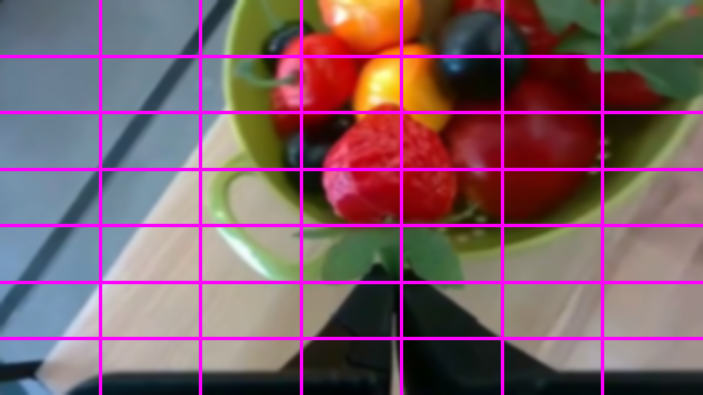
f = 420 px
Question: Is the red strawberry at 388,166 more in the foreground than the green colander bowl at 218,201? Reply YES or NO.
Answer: YES

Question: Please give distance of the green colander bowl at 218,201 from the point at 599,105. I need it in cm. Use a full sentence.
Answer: A straight line from the green colander bowl at 218,201 to the point at 599,105 would be 11.7 centimeters long.

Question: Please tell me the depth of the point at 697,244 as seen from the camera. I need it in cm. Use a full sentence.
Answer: The z-distance from the camera to the point at 697,244 is 28.8 centimeters.

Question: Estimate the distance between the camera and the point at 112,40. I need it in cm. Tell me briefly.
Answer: The depth of the point at 112,40 is 176.3 centimeters.

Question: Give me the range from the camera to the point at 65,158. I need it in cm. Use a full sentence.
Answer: In this image, the depth of the point at 65,158 is roughly 165.4 centimeters.

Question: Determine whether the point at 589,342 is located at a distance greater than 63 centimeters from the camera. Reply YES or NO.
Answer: NO

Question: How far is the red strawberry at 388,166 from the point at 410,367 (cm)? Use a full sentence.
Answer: The vector from the red strawberry at 388,166 to the point at 410,367 has a length of 4.3 centimeters.

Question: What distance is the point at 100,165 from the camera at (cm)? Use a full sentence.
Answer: Seen from the camera, the point at 100,165 lies at a depth of 158.9 centimeters.

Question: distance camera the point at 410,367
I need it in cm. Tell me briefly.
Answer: The point at 410,367 sits 8.2 centimeters from the camera.

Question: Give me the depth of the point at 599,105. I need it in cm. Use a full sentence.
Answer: Looking through the camera, the point at 599,105 is about 12.0 centimeters away.

